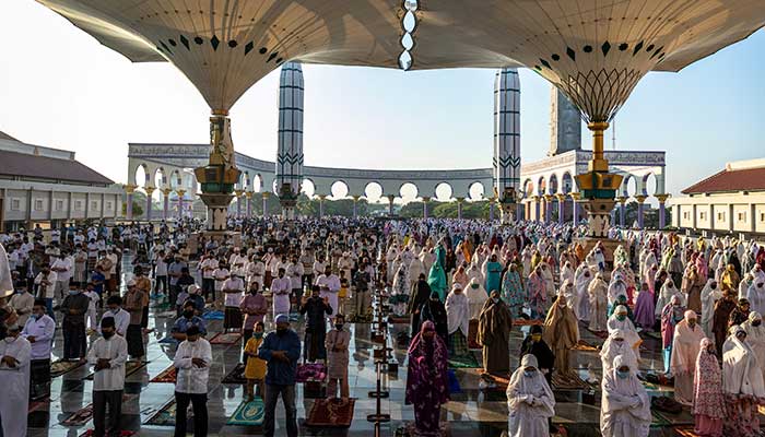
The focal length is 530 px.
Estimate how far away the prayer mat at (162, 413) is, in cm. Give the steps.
Opposite edges: (146, 425), (174, 399)
Physical size ≈ 38.4 cm
Apparent size = √((174 - 146)² + (425 - 399)²) = 38 px
Distance from the camera = focal length · physical size / apparent size = 530 · 38.4 / 38 = 535.6 cm
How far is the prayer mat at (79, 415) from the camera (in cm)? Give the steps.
Opposite edges: (60, 424), (92, 406)
Physical size ≈ 35.9 cm
Apparent size = √((92 - 60)² + (424 - 406)²) = 37 px
Distance from the camera = focal length · physical size / apparent size = 530 · 35.9 / 37 = 514.2 cm
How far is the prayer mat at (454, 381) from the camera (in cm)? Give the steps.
Opposite edges: (452, 369), (454, 393)
Physical size ≈ 29.2 cm
Apparent size = √((454 - 452)² + (393 - 369)²) = 24 px
Distance from the camera = focal length · physical size / apparent size = 530 · 29.2 / 24 = 644.8 cm
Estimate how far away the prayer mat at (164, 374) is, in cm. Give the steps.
Opposite edges: (150, 382), (173, 365)
Physical size ≈ 35.9 cm
Apparent size = √((173 - 150)² + (382 - 365)²) = 29 px
Distance from the camera = focal length · physical size / apparent size = 530 · 35.9 / 29 = 656.1 cm
